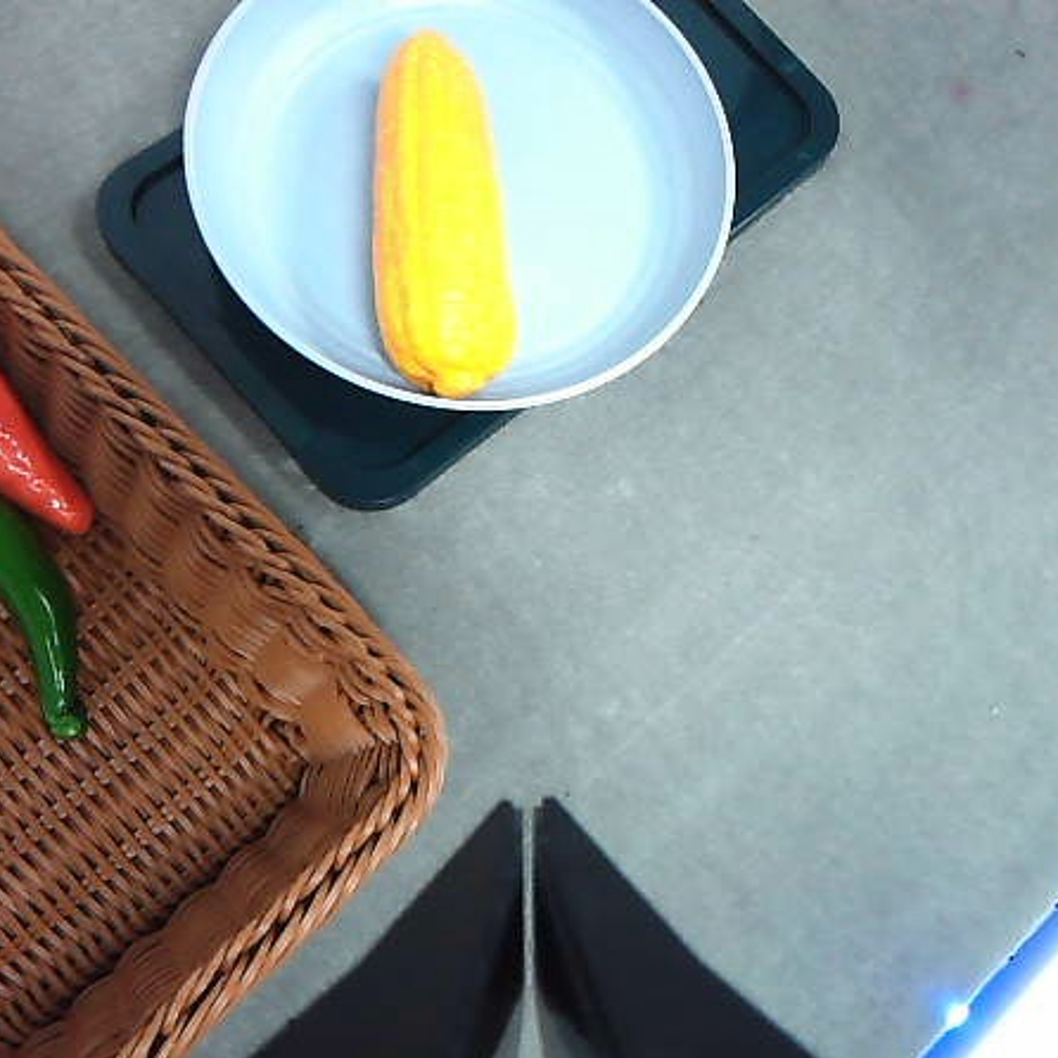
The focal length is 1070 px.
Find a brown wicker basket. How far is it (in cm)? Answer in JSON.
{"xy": [8, 919], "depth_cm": 33.4}
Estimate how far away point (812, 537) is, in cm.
41.5
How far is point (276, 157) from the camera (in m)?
0.41
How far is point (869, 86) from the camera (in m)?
0.47
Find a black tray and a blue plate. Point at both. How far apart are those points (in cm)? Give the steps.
Black tray: at (373, 449), depth ≈ 39.7 cm
Blue plate: at (615, 155), depth ≈ 43.8 cm
Gap in the image plane ≈ 15.4 cm
Depth gap = 43.8 − 39.7 = 4.1 cm
Total distance = √(gap in the image plane² + depth gap²) = √(15.4² + 4.1²) = 15.9 cm
